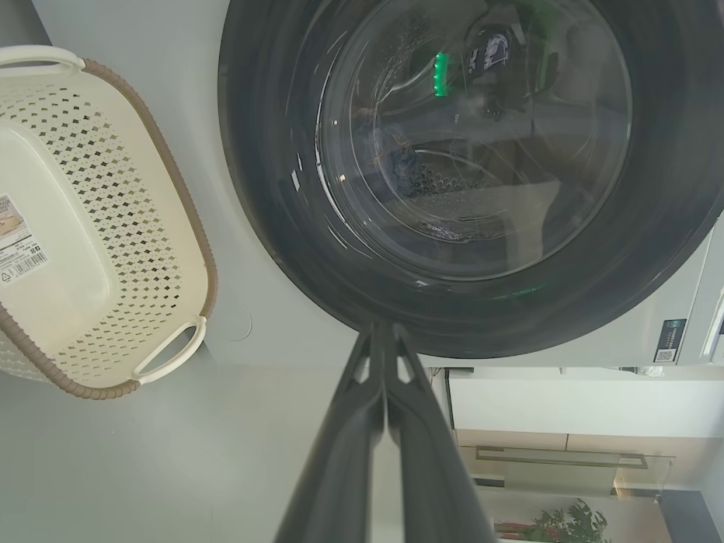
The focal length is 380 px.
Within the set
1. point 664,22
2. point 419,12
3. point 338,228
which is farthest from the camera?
point 338,228

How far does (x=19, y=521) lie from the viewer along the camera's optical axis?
37.9 cm

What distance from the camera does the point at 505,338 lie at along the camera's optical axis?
1.421 feet

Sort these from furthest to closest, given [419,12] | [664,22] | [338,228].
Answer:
[338,228], [419,12], [664,22]

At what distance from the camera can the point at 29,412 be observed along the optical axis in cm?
40.7

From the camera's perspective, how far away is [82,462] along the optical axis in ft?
1.486

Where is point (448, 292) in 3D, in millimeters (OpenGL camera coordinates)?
(105, -26, -452)

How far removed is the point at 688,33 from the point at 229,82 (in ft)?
1.253

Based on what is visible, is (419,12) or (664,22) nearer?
(664,22)

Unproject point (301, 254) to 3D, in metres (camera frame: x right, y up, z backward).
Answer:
(-0.067, 0.019, -0.431)

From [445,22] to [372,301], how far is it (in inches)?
11.46

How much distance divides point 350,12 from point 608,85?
9.63 inches

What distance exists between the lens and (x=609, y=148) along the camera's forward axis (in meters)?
0.355

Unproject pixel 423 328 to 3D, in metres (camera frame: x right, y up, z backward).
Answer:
(0.075, -0.070, -0.451)

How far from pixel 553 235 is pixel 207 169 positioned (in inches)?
15.10

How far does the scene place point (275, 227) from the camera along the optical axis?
0.418 meters

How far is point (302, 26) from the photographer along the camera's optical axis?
1.147 feet

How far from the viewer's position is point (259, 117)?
377 millimetres

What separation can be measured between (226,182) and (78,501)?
42.4 cm

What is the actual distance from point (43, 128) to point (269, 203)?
22.1cm

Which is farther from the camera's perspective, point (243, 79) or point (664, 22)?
point (243, 79)

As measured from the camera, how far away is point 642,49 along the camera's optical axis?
11.84 inches
